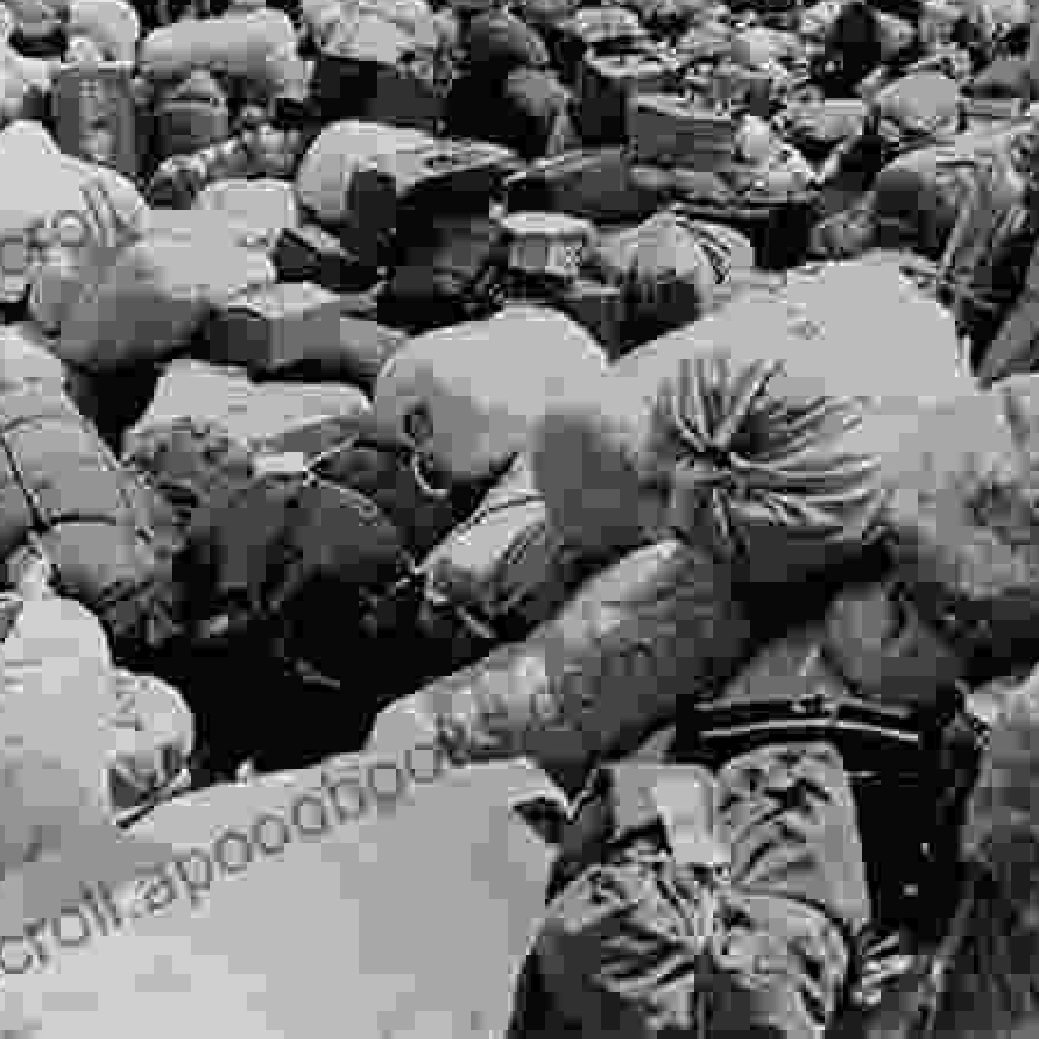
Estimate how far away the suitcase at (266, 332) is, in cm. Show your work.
Endpoints: (204, 357), (337, 294)
Actual span: about 32.5 cm
Apparent span = sqrt((337 - 204)^2 + (357 - 294)^2) = 147 px
Focal length: about 1770 px
Depth = focal length * actual span / apparent span = 1770 * 32.5 / 147 = 391.3 cm
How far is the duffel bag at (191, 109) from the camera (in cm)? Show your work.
Endpoints: (192, 72), (192, 153)
Actual span: about 27.5 cm
Apparent span = 153 - 72 = 81 px
Depth = focal length * actual span / apparent span = 1770 * 27.5 / 81 = 600.9 cm
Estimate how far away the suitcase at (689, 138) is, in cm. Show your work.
Endpoints: (626, 125), (736, 143)
Actual span: about 30.6 cm
Apparent span = sqrt((736 - 626)^2 + (143 - 125)^2) = 111 px
Depth = focal length * actual span / apparent span = 1770 * 30.6 / 111 = 487.9 cm
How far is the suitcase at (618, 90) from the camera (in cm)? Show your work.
Endpoints: (576, 79), (677, 79)
Actual span: about 30.2 cm
Apparent span = 677 - 576 = 101 px
Depth = focal length * actual span / apparent span = 1770 * 30.2 / 101 = 529.2 cm
